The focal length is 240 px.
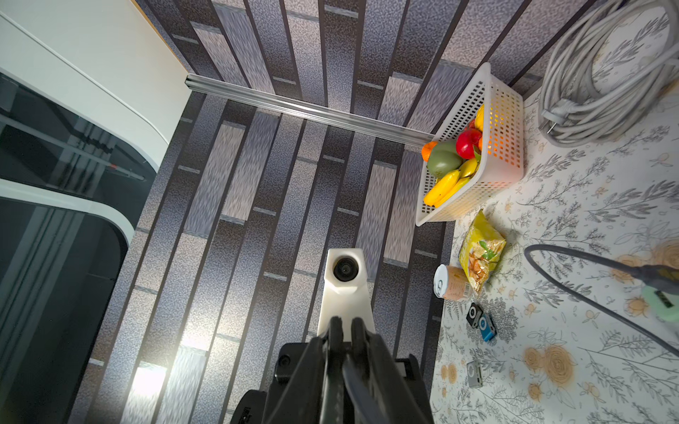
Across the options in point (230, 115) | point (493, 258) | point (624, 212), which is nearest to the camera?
point (624, 212)

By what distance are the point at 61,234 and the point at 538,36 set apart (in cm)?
284.9

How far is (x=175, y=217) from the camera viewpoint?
742mm

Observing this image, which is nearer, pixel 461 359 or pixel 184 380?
pixel 461 359

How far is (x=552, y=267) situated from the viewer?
360 millimetres

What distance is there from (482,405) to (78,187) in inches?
106.61

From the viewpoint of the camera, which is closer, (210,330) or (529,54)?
(529,54)

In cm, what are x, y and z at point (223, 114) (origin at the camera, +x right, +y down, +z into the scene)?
(-41.1, -31.8, 81.6)

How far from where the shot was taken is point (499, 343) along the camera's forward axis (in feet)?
1.41

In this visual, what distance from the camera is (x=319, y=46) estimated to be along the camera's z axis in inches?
22.88

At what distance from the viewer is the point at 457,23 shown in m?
0.46

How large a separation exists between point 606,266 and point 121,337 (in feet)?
3.52

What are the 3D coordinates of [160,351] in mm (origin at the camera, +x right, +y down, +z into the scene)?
(-525, 370, 681)

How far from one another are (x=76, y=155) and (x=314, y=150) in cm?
210.8

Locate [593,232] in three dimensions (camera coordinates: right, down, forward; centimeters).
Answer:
(32.9, 2.3, 31.0)

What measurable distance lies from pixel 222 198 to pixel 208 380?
493 millimetres

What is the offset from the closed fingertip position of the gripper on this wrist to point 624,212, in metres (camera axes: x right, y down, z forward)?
(0.334, -0.053, 0.186)

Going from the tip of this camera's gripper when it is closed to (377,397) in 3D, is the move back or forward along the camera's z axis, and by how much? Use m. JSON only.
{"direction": "back", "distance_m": 0.022}

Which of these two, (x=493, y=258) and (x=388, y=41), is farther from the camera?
(x=388, y=41)

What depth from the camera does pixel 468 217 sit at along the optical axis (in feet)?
2.10

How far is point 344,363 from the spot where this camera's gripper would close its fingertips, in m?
0.007

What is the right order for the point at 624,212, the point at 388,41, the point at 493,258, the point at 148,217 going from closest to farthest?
the point at 624,212, the point at 493,258, the point at 388,41, the point at 148,217

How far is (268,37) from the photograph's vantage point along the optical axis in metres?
0.59

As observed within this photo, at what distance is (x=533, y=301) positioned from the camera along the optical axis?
38.1cm

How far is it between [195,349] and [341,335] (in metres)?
0.79

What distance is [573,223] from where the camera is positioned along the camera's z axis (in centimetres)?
34.1

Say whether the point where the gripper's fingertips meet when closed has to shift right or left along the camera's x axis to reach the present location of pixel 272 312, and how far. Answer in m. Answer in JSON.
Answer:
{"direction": "left", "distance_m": 0.211}
